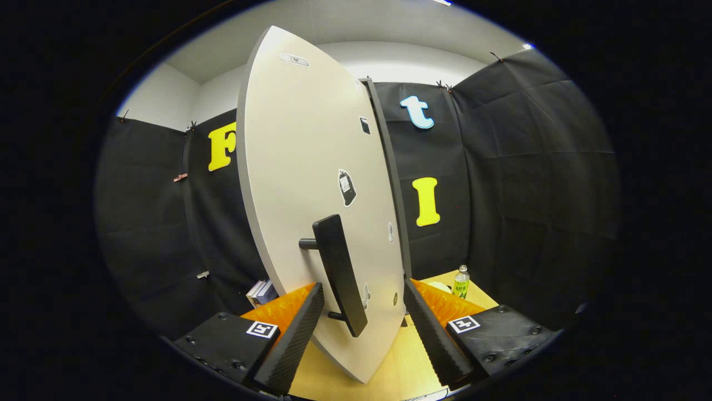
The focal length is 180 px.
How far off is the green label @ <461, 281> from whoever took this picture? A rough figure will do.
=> 55 cm
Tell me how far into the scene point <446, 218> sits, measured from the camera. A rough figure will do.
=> 98 cm
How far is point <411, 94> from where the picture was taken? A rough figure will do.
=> 86 cm
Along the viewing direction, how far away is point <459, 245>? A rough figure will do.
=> 102 cm
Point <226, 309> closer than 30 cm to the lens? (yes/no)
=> No
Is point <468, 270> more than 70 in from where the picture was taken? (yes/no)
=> No
